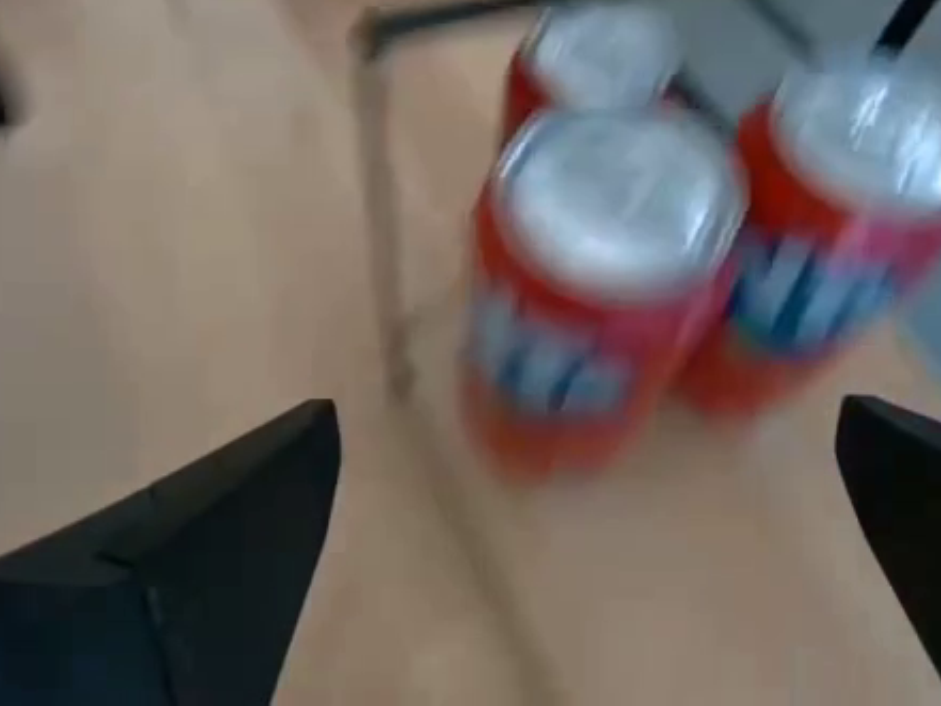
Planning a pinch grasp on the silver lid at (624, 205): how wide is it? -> Just about 5.6 cm.
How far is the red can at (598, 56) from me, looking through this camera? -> About 23.7 cm.
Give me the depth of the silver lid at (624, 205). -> I'd estimate 14.8 cm.
